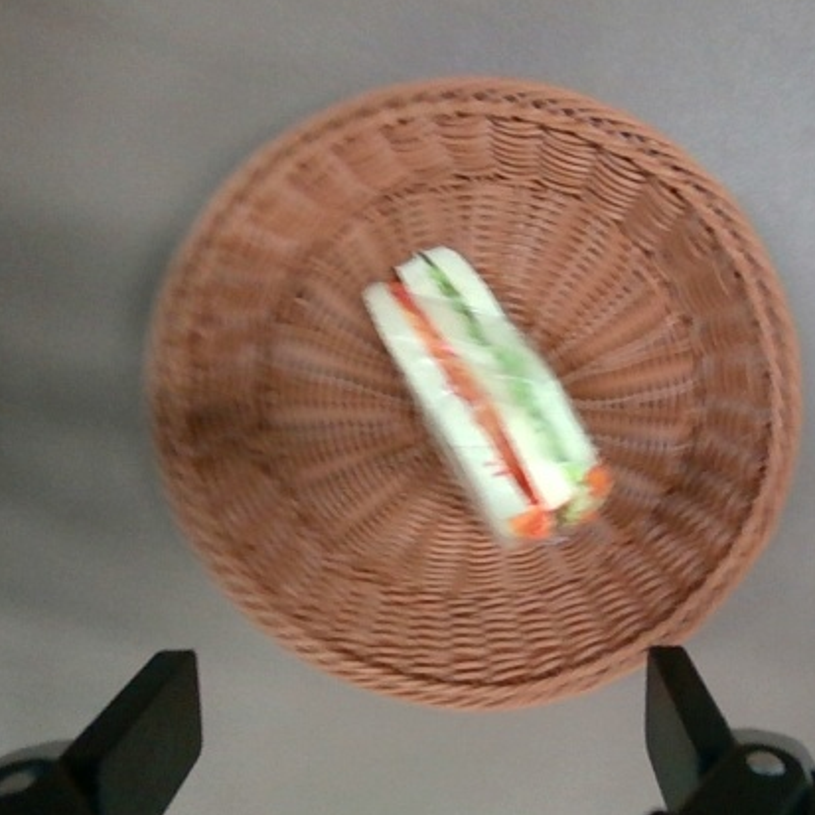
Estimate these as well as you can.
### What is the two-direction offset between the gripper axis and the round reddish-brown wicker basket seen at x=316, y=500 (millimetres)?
left by 93 mm and down by 37 mm

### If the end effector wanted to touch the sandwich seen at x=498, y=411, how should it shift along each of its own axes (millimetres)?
right by 4 mm, up by 28 mm and forward by 128 mm

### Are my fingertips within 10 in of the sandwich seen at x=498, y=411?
yes

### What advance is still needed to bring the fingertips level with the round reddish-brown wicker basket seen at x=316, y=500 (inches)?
9.1 in

